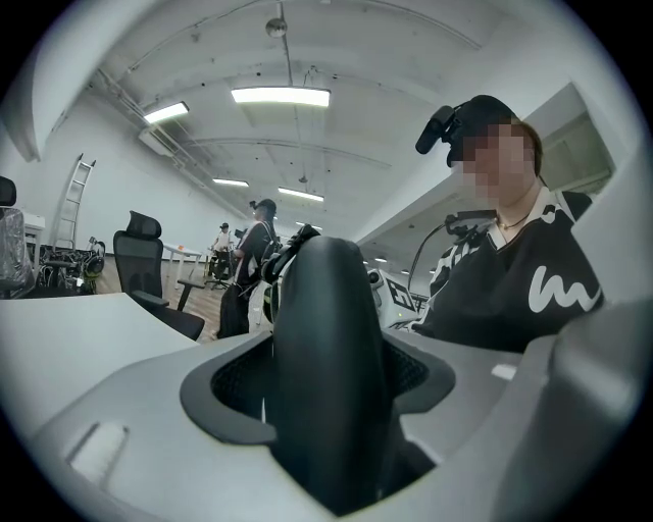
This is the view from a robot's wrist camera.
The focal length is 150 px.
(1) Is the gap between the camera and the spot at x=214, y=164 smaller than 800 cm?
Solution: Yes
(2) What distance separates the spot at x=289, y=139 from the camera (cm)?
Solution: Maybe 263.1 cm.
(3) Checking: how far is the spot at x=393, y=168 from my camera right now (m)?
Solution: Its depth is about 2.719 m.
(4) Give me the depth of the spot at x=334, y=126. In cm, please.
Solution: The spot at x=334, y=126 sits about 213.1 cm away.
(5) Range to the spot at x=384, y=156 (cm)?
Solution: Somewhere near 248.8 cm.
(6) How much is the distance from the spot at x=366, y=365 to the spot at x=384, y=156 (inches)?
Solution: About 130.4 in apart.
